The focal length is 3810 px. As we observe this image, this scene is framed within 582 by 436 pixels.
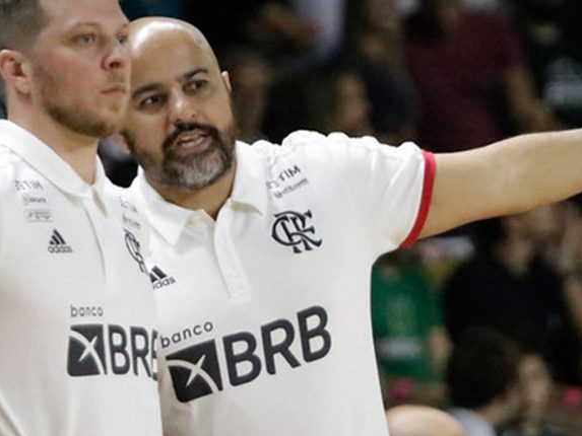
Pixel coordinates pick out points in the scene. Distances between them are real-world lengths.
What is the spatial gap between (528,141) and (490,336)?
21.6ft

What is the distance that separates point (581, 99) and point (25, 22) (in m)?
13.2

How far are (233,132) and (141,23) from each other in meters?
0.33

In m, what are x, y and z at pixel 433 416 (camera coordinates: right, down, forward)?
(0.43, 0.60, 11.56)

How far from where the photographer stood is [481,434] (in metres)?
14.5

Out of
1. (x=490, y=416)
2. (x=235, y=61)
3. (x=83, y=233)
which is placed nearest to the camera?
(x=83, y=233)

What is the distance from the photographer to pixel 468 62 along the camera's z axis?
20120 millimetres

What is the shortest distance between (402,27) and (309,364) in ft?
40.6

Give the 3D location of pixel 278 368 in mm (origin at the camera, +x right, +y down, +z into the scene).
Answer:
(-26, 322, 8137)

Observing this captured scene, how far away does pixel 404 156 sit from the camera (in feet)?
28.0

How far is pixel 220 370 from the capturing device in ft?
26.6

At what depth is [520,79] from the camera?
20.2m

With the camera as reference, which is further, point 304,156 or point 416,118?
point 416,118

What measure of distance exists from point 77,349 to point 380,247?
4.90 feet

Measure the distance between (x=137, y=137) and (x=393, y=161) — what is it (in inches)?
22.8

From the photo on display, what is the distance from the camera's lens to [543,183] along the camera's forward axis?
8.44 metres

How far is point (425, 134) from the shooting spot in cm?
1952

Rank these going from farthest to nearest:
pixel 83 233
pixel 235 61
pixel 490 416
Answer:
pixel 235 61 → pixel 490 416 → pixel 83 233

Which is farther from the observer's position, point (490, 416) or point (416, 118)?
point (416, 118)

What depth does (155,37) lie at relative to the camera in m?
8.59

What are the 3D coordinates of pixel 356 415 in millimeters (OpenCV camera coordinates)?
(140, 427, 8228)

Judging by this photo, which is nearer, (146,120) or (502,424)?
(146,120)

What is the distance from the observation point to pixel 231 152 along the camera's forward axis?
8.54 meters
